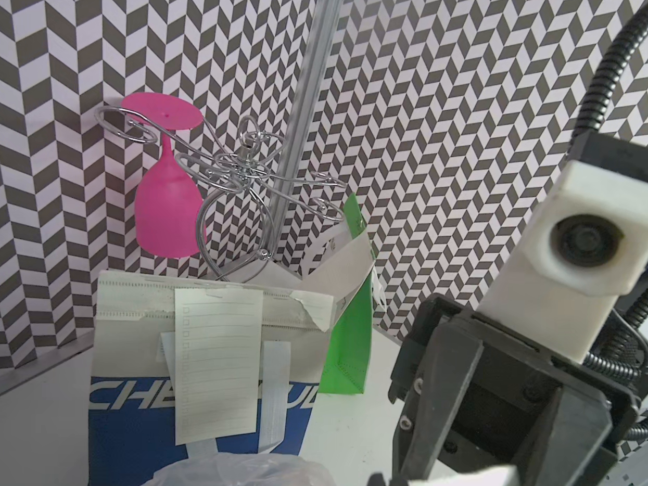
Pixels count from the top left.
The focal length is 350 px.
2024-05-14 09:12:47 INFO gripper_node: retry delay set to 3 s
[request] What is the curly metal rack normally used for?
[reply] Hanging stemmed glasses
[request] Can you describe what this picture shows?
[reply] A robot gripper is near a blue and white paper bag with a lined note on it, a metal rack holding an upside-down pink goblet, and a green object, all in front of patterned walls.
[request] Find the distance between the blue-and-white bag at x=124, y=438 and the camera.
[reply] 31.3 cm
[request] Not the pixel distance, the real one: how far is the blue-and-white bag at x=124, y=438 from the spot at x=263, y=239?
[reply] 59.4 cm
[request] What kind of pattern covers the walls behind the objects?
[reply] A zigzag, herringbone-like pattern
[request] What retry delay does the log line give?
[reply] 3 s
[request] How far off is the spot at x=21, y=379 from whoever took this picture?
[reply] 48.1 cm
[request] What's the camera depth reading for the spot at x=263, y=239?
[reply] 88.3 cm
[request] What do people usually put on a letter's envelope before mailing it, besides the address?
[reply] A postage stamp
